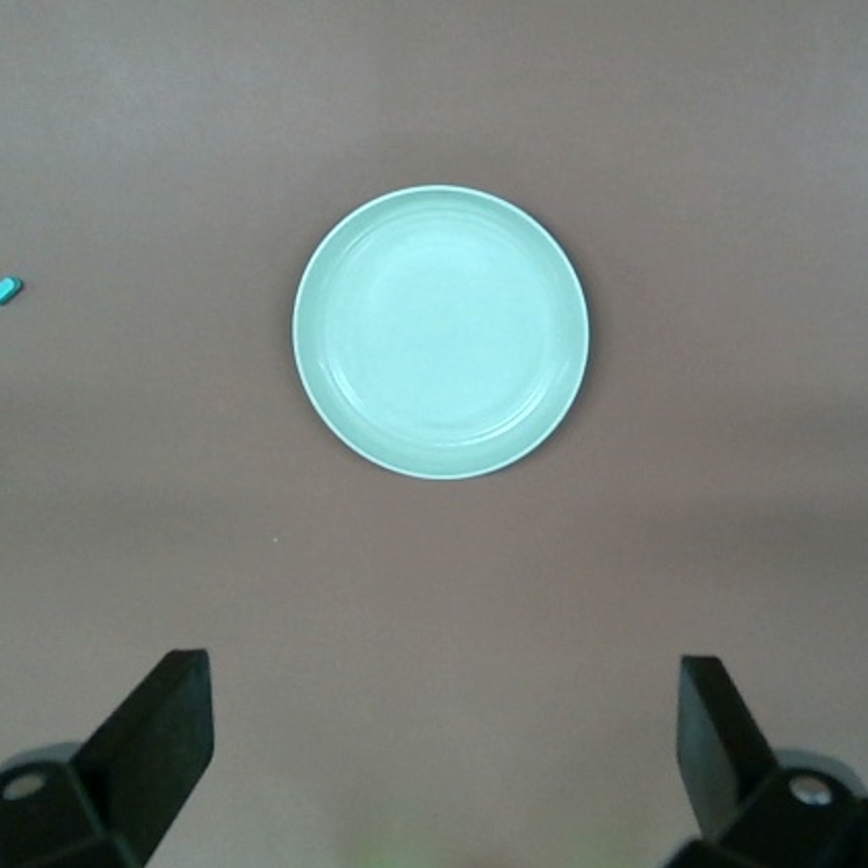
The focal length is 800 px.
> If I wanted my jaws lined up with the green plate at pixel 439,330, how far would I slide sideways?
About 3.1 centimetres to the left, I think.
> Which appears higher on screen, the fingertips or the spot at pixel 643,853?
In the image, the fingertips appear higher than the spot at pixel 643,853.
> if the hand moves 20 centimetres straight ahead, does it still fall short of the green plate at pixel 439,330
yes
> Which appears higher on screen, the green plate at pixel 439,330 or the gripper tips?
The green plate at pixel 439,330 is higher in the picture.
